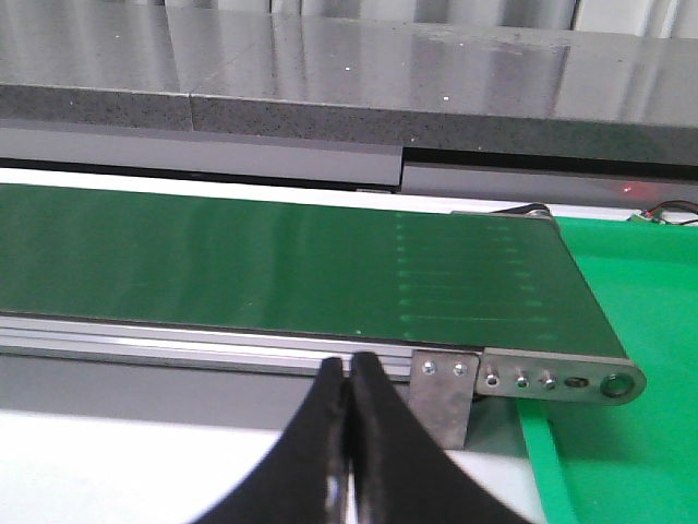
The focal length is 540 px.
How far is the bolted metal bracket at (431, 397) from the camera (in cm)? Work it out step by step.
True span ≈ 3.2 cm
Opposite edges: (409, 395), (471, 402)
Span in pixels = √((471 - 409)² + (402 - 395)²) = 62 px
Distance = focal length · true span / span in pixels = 540 · 3.2 / 62 = 27.9 cm
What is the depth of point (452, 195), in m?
0.597
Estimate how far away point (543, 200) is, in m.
0.590
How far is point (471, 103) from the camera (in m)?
0.560
